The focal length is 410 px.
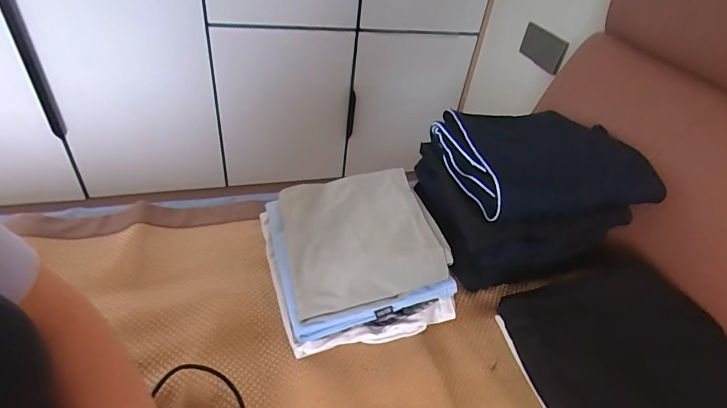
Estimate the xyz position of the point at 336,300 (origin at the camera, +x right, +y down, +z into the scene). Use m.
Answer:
(-0.034, 0.122, 0.524)

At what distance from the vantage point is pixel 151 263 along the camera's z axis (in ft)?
1.996

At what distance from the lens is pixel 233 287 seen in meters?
0.597

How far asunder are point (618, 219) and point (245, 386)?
0.546m

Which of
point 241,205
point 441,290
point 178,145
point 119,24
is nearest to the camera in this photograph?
point 441,290

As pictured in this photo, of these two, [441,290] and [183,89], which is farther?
[183,89]

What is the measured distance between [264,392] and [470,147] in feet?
1.425

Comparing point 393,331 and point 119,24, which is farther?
point 119,24

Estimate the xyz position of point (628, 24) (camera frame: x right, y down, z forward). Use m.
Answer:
(0.434, -0.293, 0.667)

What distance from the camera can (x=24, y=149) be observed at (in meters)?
1.144

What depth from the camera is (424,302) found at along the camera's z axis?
56.3cm

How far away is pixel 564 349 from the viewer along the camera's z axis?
0.484 meters

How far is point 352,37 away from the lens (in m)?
1.172

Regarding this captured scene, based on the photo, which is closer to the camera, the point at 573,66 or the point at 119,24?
the point at 573,66

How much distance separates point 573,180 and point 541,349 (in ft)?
0.798

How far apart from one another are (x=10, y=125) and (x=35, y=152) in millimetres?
85

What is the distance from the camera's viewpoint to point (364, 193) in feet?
2.227

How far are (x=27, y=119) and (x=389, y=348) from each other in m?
1.149

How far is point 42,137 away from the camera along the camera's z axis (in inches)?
45.22

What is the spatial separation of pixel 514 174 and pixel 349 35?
74.5 cm

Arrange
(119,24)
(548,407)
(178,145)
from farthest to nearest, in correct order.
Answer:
1. (178,145)
2. (119,24)
3. (548,407)

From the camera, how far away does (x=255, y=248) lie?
662 mm

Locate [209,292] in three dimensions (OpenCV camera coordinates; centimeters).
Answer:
(-21.5, 12.5, 58.5)
